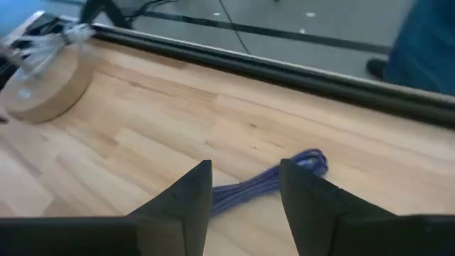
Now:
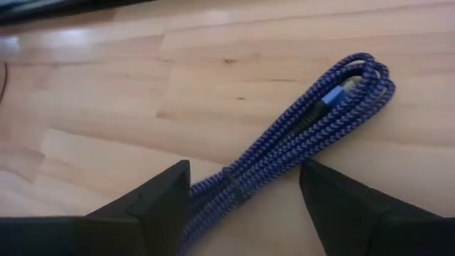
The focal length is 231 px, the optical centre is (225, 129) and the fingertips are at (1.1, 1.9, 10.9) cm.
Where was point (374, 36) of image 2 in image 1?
[328, 139]
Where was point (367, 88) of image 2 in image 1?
[317, 165]
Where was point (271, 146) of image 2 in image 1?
[267, 178]
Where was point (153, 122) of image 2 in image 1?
[201, 146]
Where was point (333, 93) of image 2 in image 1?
[302, 162]
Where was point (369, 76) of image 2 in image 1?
[319, 160]
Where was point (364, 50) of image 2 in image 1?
[319, 146]
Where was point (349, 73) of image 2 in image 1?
[311, 156]
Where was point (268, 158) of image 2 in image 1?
[265, 183]
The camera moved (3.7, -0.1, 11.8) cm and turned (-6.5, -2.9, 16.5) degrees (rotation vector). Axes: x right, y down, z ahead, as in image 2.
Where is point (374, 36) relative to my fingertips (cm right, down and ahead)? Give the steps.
In image 1: (328, 139)
Lens distortion: small
Corrected for the turn = (328, 139) rotated by (6.5, 2.9, -16.5) degrees = (338, 81)
Parallax in y = 81 - 36 = 45 px
Pixels from centre = 81 - 129 = -48 px
Depth = (focal length · move down - pixels from centre · move ahead) / parallax = (231 · (-0.1) - (-48) · 11.8) / 45 = (-23.1 - (-566.4)) / 45 = 543.3 / 45 = 12.1 cm
Right of the camera = (x - centre x) · depth / focal length = (374 - 225) · 12.1 / 231 = 7.8 cm
Down from the camera = (y - centre y) · depth / focal length = (36 - 129) · 12.1 / 231 = -4.9 cm
From the fingertips = (right, down, depth) - fingertips = (7.8, -4.9, 12.1) - (1.1, 1.9, 10.9) = (6.7, -6.8, 1.2) cm
Between the fingers? no
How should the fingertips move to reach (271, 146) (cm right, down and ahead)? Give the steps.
In image 1: (267, 178)
Lens distortion: small, but the parallax is too slight for a reliable depth
Estimated depth ≈ 11.1 cm
Right of the camera = (x - centre x) · depth / focal length = (271 - 225) · 11.1 / 231 = 2.2 cm
Down from the camera = (y - centre y) · depth / focal length = (146 - 129) · 11.1 / 231 = 0.8 cm
From the fingertips = (right, down, depth) - fingertips = (2.2, 0.8, 11.1) - (1.1, 1.9, 10.9) = (1.1, -1.1, 0.2) cm
Between the fingers? maybe
